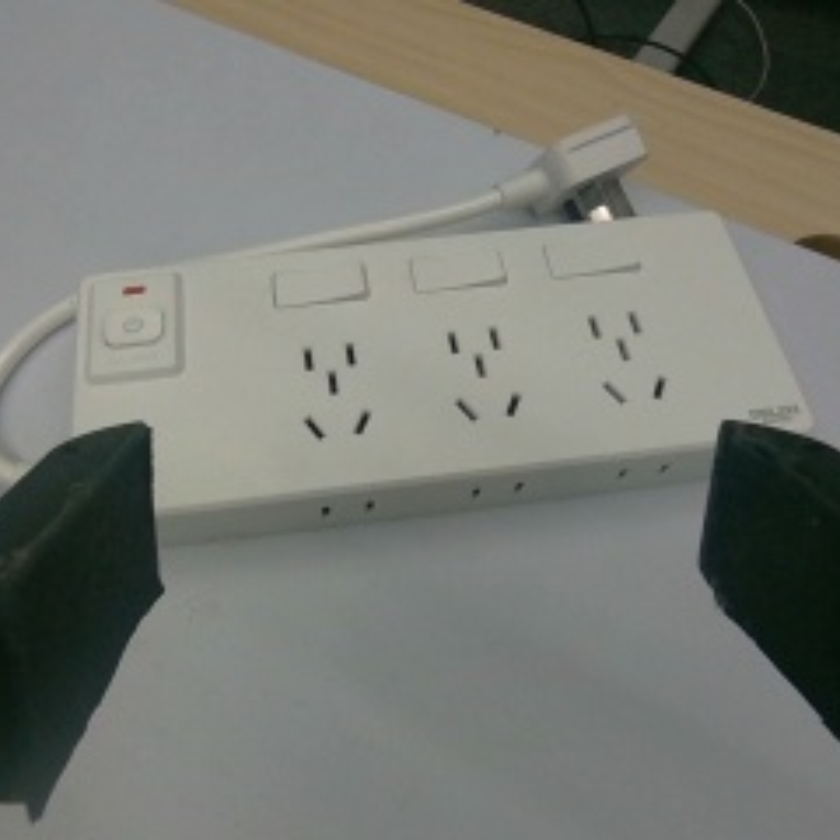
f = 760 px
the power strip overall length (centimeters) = 21
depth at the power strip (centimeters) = 23
